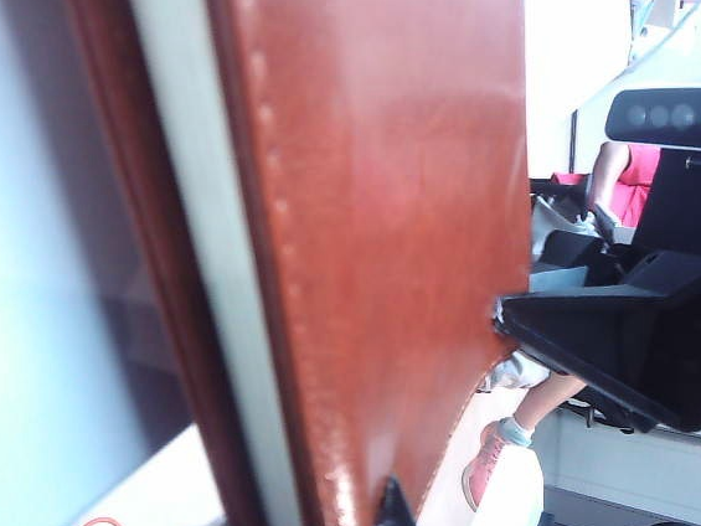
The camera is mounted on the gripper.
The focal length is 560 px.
From the lens, the point at (94, 149) is about 2.8 inches away.
The depth of the point at (233, 285) is 2.6 inches.
The 3D distance between the point at (130, 432) and the point at (268, 335) comes to 1.2 inches.
As far as I can tell, the point at (268, 335) is 2.7 inches from the camera.
The camera sees the point at (130, 432) at a depth of 3.2 inches.
The distance between the lens and the point at (51, 87) is 2.6 inches.
